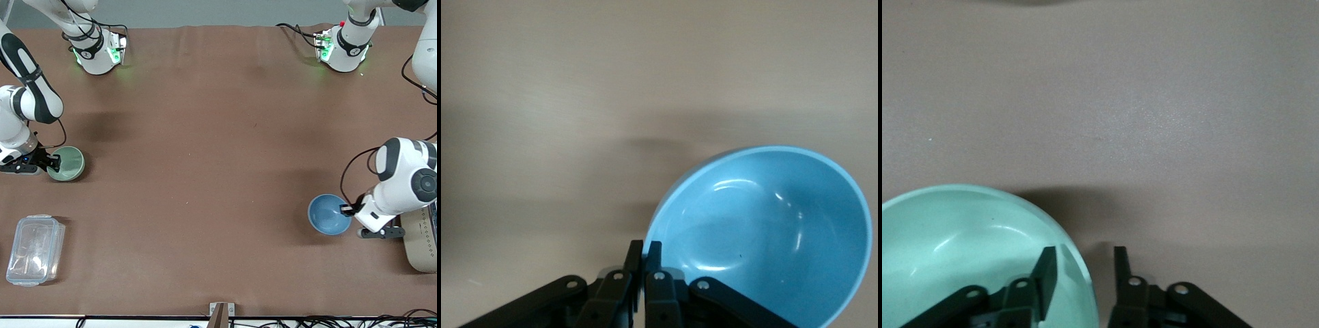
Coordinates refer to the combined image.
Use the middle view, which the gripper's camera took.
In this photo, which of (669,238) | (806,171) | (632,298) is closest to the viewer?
(632,298)

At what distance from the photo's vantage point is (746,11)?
215 millimetres

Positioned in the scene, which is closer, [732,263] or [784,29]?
[732,263]

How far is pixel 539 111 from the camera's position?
21.8cm

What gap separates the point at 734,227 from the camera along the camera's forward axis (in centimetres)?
18.6

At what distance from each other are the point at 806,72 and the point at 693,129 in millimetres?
109

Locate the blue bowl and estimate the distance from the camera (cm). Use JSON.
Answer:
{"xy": [768, 224], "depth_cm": 18.4}

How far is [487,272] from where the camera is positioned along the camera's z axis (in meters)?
0.238

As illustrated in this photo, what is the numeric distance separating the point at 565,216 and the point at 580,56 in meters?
0.136

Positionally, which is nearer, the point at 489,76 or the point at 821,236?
the point at 821,236

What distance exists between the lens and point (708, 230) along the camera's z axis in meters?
0.186

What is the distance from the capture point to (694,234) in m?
0.185

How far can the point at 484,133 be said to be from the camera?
0.218 metres

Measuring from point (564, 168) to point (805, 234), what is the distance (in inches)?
7.54

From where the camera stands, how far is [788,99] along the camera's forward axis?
0.753 feet

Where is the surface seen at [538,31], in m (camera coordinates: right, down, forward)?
(-0.098, -0.107, 0.207)

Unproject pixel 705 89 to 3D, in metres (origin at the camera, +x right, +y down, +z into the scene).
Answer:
(0.037, -0.065, 0.223)

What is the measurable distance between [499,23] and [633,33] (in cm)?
10.3
